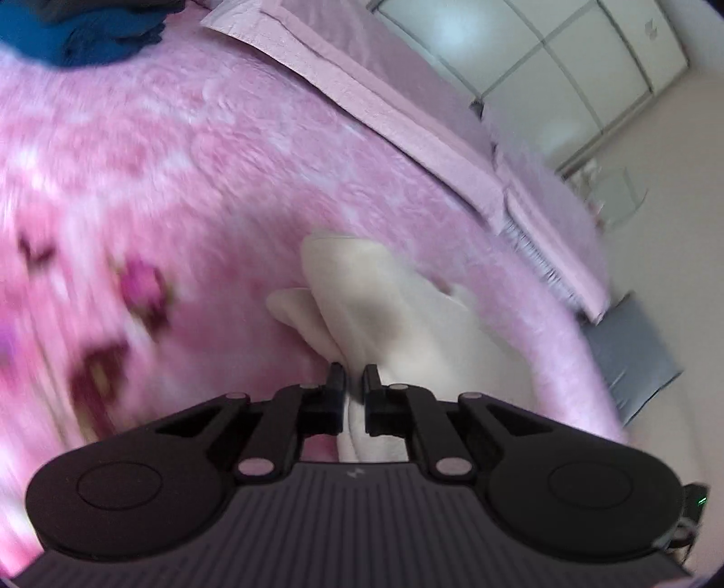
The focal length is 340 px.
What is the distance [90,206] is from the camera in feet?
0.498

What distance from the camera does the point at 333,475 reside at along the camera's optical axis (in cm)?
6.0

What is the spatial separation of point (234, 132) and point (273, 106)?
5.33 inches

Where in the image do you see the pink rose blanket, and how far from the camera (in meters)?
(180, 180), 0.221 meters

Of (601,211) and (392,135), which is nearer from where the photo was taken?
(392,135)

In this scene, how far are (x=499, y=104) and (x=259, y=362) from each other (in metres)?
2.336

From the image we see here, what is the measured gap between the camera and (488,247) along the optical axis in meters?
0.705

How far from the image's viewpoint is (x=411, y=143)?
1.958 feet

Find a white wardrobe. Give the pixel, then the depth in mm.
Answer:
[543, 54], 1556 mm

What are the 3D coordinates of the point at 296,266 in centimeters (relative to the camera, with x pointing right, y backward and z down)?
(-4.7, -25.9, -1.8)

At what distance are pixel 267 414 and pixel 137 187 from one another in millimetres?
193

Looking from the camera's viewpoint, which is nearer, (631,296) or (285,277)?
(285,277)

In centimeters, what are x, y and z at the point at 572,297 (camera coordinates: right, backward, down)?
(73.3, -97.2, 2.9)

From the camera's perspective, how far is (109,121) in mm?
193

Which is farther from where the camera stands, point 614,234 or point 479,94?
point 479,94

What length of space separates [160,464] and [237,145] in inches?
12.54

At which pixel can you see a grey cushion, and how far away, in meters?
[634,357], 0.876 meters

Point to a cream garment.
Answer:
[385,308]

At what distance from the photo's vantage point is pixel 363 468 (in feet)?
0.203

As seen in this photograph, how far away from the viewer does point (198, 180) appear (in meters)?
0.235

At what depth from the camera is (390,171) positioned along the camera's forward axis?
1.812ft
